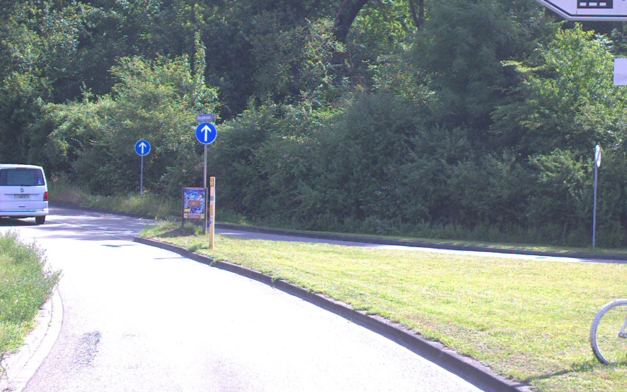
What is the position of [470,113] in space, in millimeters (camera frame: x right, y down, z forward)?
(5279, -2743, 46290)

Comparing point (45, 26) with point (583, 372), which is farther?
point (45, 26)

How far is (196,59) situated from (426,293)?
35.3 metres

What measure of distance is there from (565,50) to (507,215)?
7.65 metres

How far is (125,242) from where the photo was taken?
38.5 meters

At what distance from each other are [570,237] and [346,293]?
20.7 metres

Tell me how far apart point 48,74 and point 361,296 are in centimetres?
4788

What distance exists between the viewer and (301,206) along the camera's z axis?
163 feet

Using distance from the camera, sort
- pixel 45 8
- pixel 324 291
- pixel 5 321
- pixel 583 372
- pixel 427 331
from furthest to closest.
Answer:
pixel 45 8 → pixel 324 291 → pixel 427 331 → pixel 5 321 → pixel 583 372

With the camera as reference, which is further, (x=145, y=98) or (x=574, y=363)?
(x=145, y=98)

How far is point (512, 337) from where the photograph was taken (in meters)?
15.3

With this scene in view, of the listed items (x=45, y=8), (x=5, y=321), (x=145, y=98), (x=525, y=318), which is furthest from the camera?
(x=45, y=8)

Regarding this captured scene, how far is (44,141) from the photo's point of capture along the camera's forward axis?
64.6 m

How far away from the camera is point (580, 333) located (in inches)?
636

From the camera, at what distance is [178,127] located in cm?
5481

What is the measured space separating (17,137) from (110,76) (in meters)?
6.10

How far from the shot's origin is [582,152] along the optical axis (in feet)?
140

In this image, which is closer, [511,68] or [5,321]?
[5,321]

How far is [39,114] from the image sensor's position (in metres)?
63.9

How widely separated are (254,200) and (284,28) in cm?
1539

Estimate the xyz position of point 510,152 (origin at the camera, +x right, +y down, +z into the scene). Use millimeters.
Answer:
(6514, -1420, 45707)

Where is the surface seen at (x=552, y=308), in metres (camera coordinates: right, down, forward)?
(3.50, 1.64, 20.22)

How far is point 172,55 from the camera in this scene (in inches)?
2651
